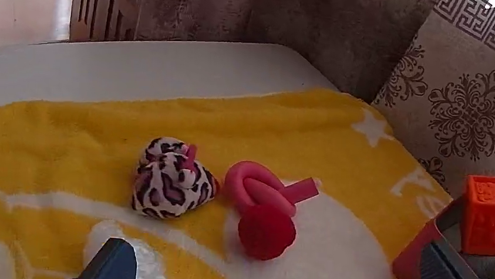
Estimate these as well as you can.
If the wrist turned the camera away from the leopard-print heart, would it be turning right or left?
right
Panning a tight window horizontally from the pink knotted toy toward the leopard-print heart: is that a pan to the left or right?
left
